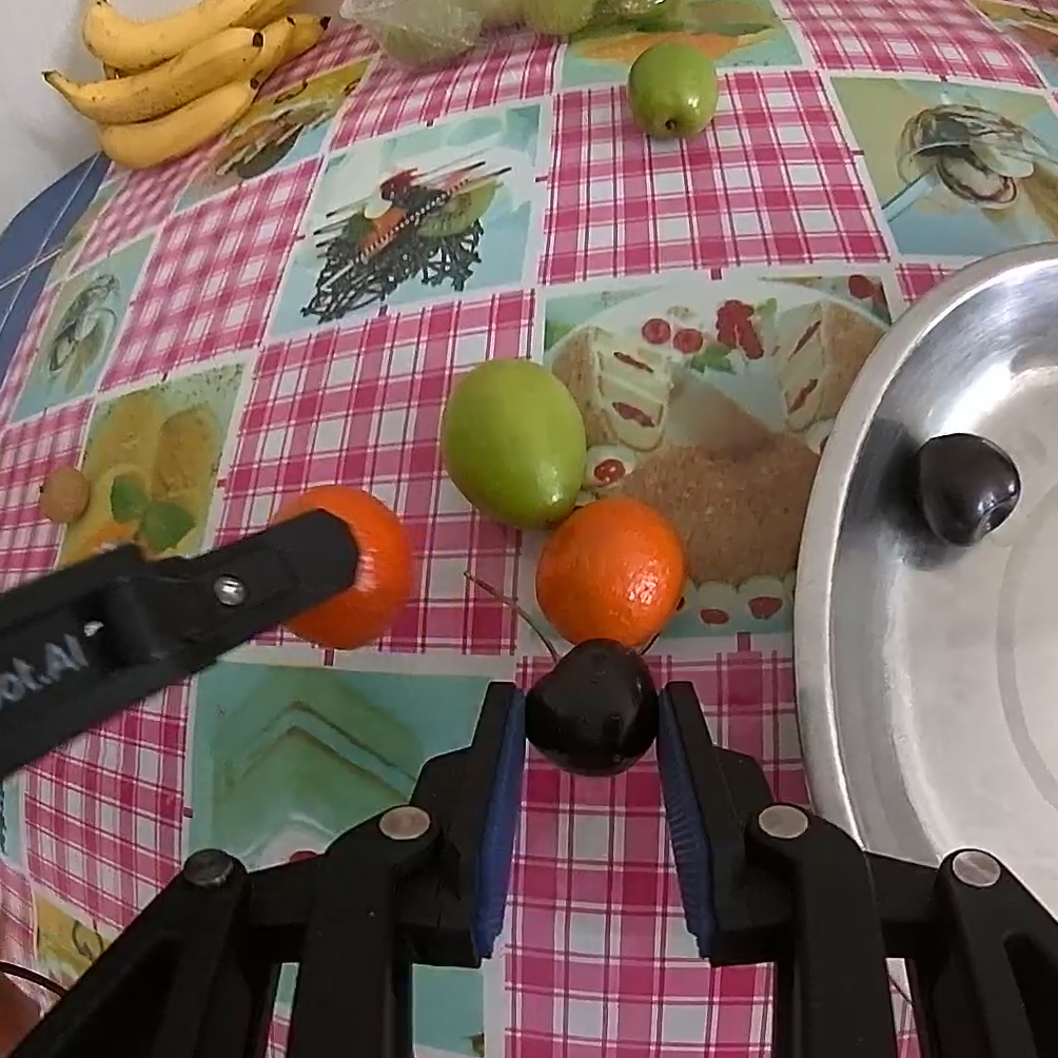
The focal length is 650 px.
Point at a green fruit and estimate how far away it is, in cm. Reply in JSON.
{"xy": [514, 443], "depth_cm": 15.7}
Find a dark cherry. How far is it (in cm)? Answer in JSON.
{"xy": [591, 707], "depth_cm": 11.7}
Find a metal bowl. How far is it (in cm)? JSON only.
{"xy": [859, 465], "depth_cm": 13.8}
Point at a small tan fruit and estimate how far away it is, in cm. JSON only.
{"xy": [63, 495], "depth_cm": 22.5}
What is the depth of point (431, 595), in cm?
18.6
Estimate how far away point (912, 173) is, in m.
0.197
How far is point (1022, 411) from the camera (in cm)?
15.9
